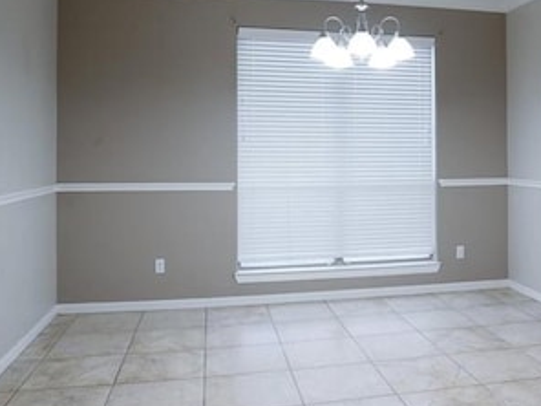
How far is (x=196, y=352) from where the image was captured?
4086 mm

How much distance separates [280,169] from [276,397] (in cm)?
229

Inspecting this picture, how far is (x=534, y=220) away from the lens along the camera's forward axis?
4887mm

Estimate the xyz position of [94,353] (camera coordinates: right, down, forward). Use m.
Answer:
(-1.13, 0.98, 4.14)

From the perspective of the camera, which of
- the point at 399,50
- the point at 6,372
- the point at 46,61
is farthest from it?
the point at 46,61

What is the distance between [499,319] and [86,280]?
337 centimetres

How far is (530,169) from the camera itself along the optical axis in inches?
192

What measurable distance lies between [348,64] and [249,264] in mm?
2350

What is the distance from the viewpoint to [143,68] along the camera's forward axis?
4.94 metres

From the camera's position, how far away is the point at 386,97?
5.17m

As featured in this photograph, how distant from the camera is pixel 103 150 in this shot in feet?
16.3

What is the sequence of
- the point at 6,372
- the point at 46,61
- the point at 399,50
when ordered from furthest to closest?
the point at 46,61 > the point at 6,372 > the point at 399,50

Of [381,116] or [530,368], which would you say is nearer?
[530,368]

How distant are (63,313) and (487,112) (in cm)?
412

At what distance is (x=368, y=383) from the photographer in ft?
11.1

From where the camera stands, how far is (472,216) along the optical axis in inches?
209

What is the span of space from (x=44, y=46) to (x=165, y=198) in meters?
1.49

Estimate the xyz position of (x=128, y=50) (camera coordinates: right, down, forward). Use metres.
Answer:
(-1.15, -1.29, 4.92)

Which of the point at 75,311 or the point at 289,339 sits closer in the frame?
the point at 289,339

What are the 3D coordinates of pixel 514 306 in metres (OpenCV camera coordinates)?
(2.10, 0.89, 4.77)

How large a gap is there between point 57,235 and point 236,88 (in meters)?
1.87

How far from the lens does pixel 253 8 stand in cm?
495

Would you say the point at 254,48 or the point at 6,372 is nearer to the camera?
the point at 6,372
